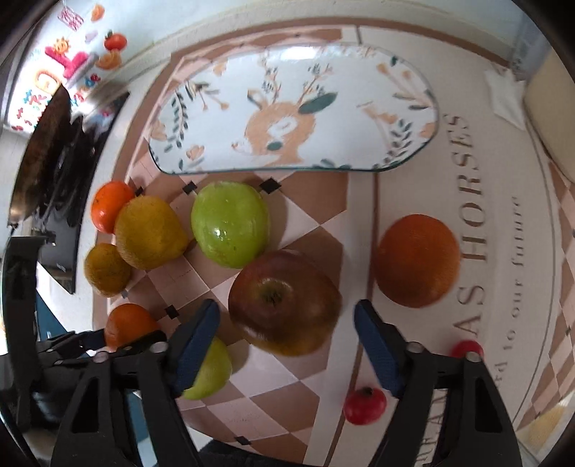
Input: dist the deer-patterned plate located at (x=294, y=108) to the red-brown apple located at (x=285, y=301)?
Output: I get 6.5 inches.
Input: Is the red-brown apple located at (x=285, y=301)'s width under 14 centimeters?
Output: Yes.
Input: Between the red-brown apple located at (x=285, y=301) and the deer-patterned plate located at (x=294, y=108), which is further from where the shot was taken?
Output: The deer-patterned plate, I'd say.
